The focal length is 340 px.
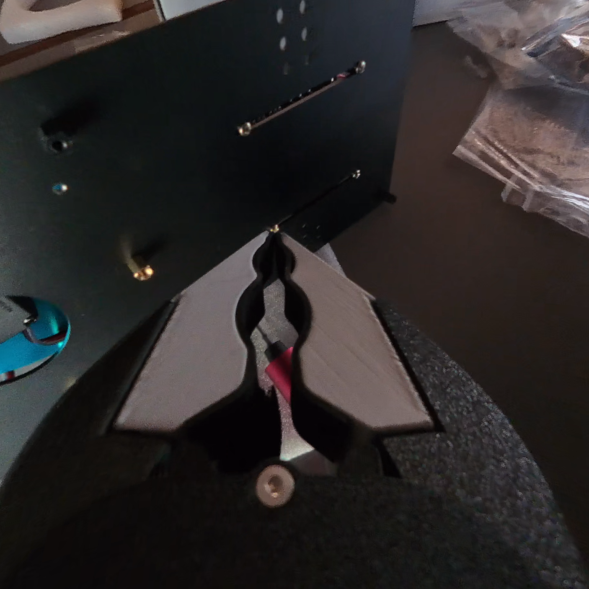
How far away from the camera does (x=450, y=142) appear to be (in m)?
0.241

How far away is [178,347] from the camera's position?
0.080 m

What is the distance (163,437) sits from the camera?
64 mm

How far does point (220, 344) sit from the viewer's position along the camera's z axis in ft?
0.268

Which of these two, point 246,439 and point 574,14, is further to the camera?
point 574,14

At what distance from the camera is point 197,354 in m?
0.079

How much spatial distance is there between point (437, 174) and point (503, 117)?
77 mm

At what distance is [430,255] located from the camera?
20.7 centimetres

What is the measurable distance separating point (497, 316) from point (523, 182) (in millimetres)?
100

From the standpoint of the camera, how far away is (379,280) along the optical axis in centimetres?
20.1

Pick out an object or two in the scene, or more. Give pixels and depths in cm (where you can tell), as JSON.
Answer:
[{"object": "small brass screw", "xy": [273, 228]}, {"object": "black base plate", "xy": [182, 109], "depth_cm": 10.1}, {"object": "red-handled screwdriver", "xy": [280, 366], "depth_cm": 16.6}, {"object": "brass post", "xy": [142, 272], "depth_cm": 12.1}]

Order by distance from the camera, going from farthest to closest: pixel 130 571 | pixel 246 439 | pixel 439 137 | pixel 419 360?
pixel 439 137 > pixel 246 439 > pixel 419 360 > pixel 130 571

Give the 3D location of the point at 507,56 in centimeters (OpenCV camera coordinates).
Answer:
(17.0, -19.2, 26.4)

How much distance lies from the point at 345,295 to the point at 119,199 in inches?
3.10

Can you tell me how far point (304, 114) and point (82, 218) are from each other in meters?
0.094

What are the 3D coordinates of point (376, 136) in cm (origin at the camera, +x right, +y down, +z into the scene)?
(4.3, -8.5, 17.6)

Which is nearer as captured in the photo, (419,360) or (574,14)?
(419,360)

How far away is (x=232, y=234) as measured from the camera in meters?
0.150
